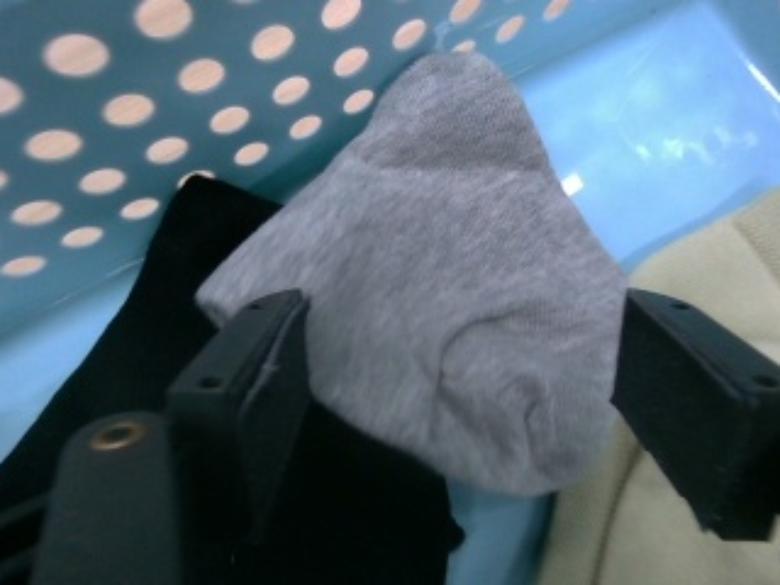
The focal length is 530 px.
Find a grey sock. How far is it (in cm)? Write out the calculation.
Location: (457, 266)
Endpoints: (350, 423), (564, 195)
Span in pixels = √((564 − 350)² + (423 − 195)²) = 313 px
Actual span ≈ 6.5 cm
Distance from the camera = focal length × actual span / span in pixels = 530 × 6.5 / 313 = 11.0 cm
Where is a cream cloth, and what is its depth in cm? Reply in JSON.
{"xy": [771, 293], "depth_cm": 14.3}
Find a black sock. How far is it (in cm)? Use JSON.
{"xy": [140, 354], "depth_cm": 12.8}
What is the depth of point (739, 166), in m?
0.155
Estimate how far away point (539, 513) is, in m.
0.137
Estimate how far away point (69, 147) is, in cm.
10.0
